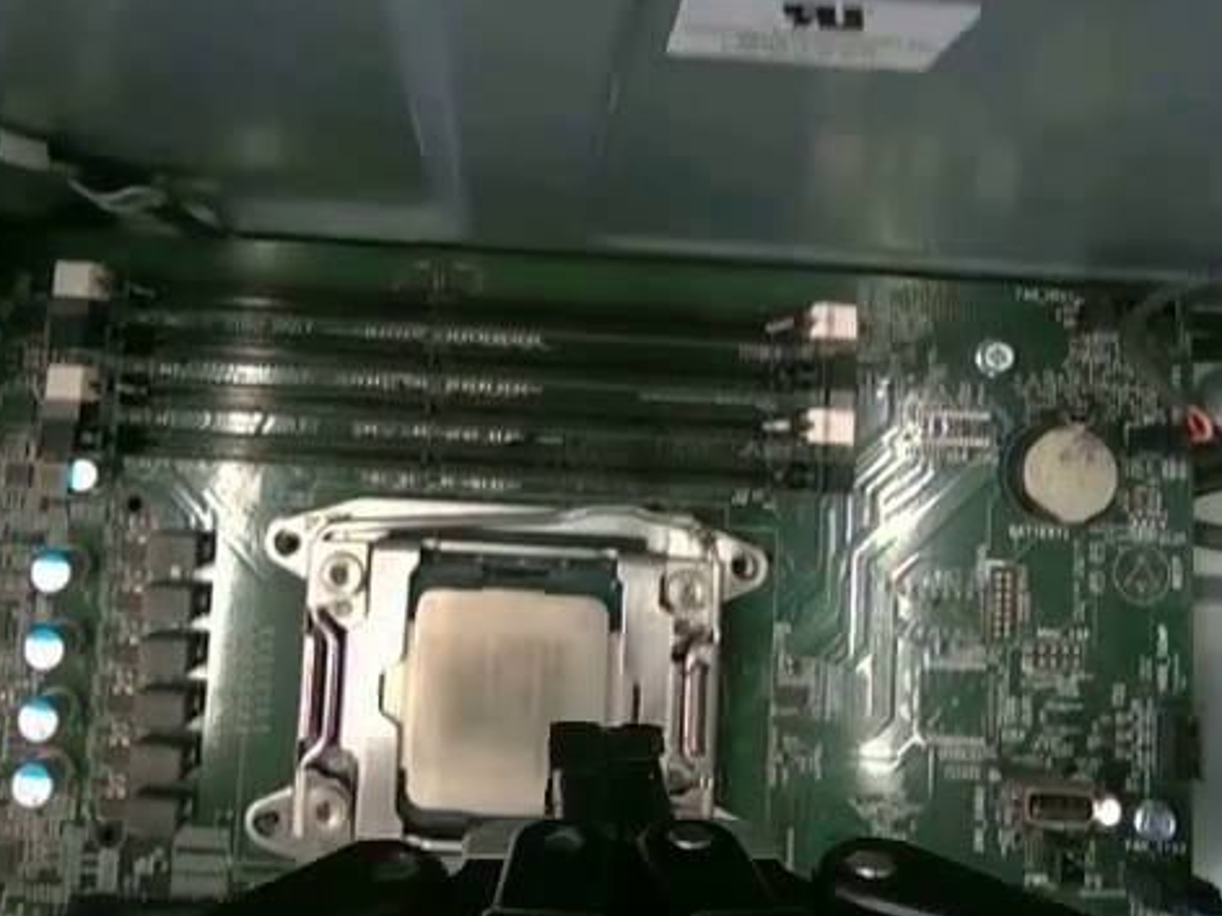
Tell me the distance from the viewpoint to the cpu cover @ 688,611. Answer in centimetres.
20.6 cm
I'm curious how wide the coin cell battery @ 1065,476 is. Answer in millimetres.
23 mm
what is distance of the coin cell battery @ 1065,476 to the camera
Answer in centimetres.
21.0 cm
